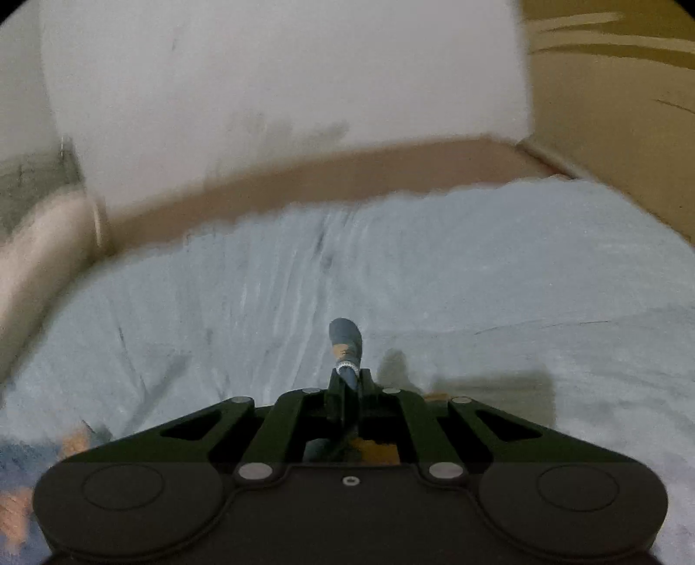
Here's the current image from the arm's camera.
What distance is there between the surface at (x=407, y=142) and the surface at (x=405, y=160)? Looks like 27.1 cm.
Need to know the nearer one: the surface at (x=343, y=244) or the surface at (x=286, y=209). The nearer one is the surface at (x=343, y=244).
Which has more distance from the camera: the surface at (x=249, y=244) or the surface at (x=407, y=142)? It would be the surface at (x=407, y=142).
